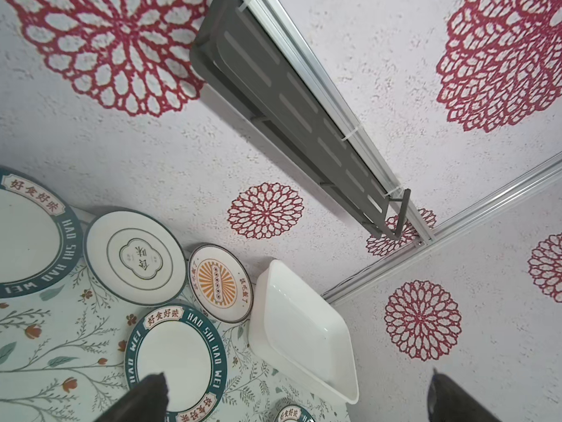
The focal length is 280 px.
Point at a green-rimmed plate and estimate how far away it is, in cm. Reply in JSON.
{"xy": [174, 345], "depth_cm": 47.0}
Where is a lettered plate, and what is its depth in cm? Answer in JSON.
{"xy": [1, 229], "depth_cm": 36.1}
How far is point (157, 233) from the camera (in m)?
0.549
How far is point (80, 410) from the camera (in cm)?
33.5
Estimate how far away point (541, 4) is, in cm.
41.1
